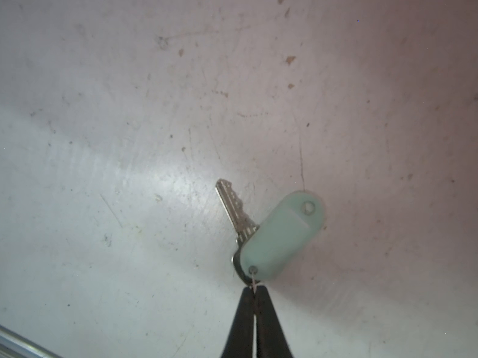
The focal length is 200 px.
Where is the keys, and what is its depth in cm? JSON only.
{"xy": [235, 209], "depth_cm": 10.3}
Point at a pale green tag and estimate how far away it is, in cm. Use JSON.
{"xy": [282, 236], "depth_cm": 10.0}
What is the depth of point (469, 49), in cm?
7.8
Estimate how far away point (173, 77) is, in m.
0.091
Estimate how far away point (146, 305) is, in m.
0.123
